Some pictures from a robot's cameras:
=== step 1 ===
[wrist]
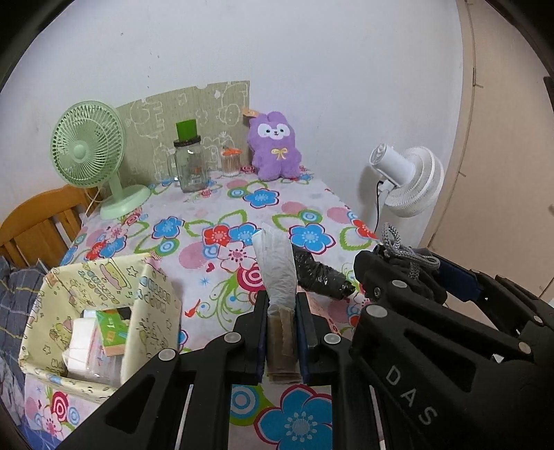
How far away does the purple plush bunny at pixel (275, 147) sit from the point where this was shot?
21in

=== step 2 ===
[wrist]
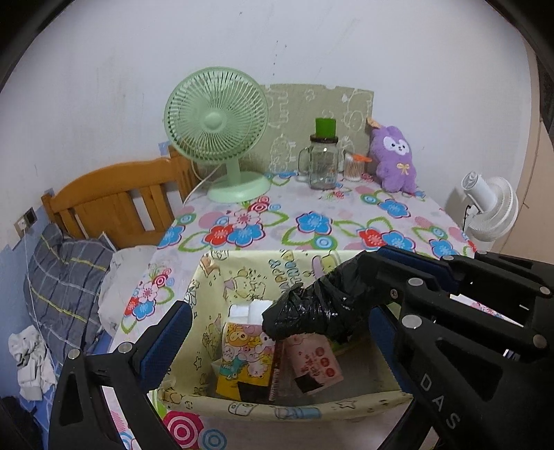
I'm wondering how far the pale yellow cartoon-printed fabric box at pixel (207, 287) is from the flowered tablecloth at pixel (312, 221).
11in

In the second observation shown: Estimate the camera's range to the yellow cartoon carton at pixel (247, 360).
6in

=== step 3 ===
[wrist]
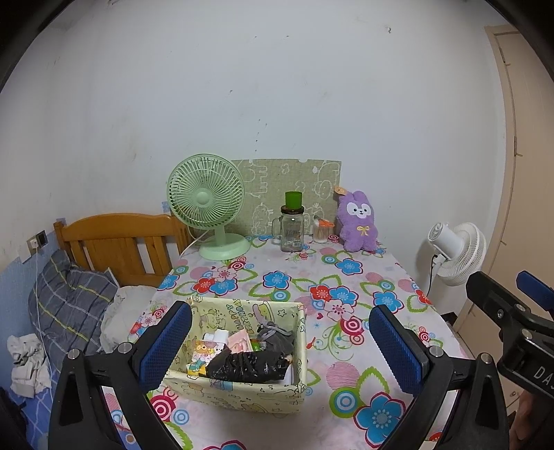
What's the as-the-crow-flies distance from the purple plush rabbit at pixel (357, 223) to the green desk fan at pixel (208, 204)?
18in

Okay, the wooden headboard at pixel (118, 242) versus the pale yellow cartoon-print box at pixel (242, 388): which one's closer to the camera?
the pale yellow cartoon-print box

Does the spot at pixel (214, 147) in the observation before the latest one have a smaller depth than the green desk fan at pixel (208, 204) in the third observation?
yes

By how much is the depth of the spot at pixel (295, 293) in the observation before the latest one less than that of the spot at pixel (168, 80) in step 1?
11in

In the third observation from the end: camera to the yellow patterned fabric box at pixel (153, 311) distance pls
7in

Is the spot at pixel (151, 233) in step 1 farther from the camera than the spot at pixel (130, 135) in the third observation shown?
no

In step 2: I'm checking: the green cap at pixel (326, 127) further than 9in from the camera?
yes

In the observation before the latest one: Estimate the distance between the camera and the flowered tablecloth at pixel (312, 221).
17in

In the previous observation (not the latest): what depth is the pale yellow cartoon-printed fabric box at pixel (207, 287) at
8in

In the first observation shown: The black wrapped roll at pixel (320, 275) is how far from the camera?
11in

